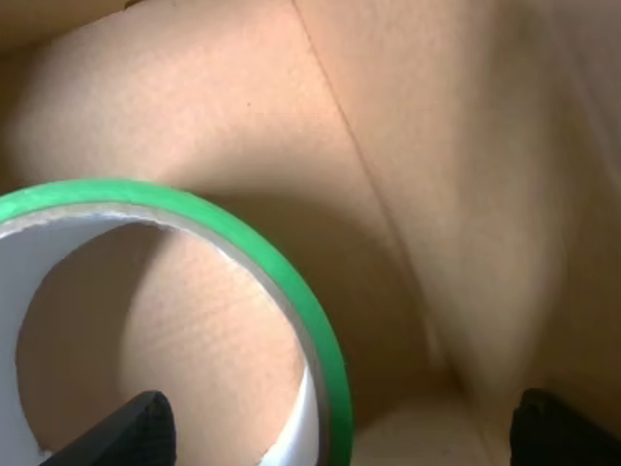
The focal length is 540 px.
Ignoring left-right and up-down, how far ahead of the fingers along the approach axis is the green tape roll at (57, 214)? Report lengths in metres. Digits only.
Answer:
0.014
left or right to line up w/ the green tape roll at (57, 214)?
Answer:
left
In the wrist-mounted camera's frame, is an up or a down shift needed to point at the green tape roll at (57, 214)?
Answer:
up
